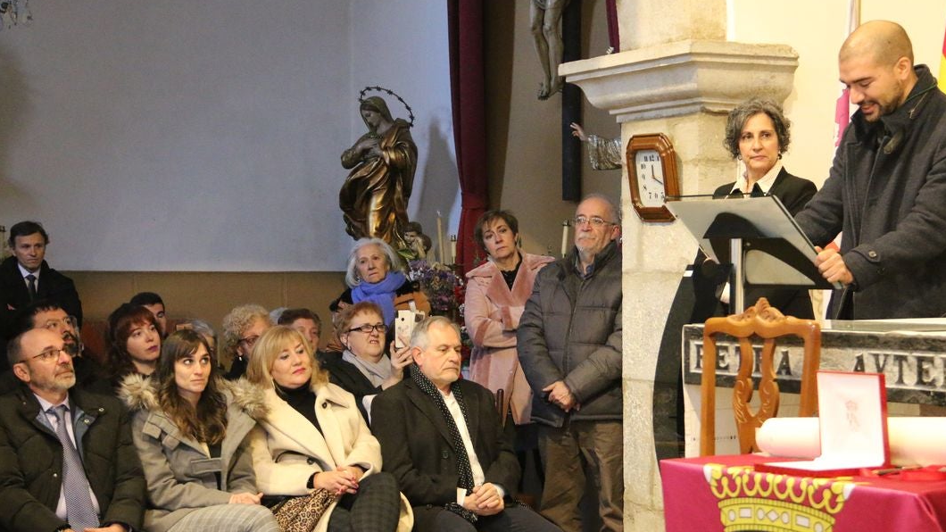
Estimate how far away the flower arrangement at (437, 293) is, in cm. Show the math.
Edges: (410, 262), (460, 321)
True size: about 40.7 cm
Size in pixels = sqrt((460 - 410)^2 + (321 - 262)^2) = 77 px
Focal length: about 1280 px
Distance = focal length * true size / size in pixels = 1280 * 40.7 / 77 = 676.6 cm
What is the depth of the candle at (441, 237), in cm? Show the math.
Edges: (439, 211), (442, 263)
True size: about 32.7 cm
Size in pixels = sqrt((442 - 439)^2 + (263 - 211)^2) = 52 px
Distance = focal length * true size / size in pixels = 1280 * 32.7 / 52 = 804.9 cm
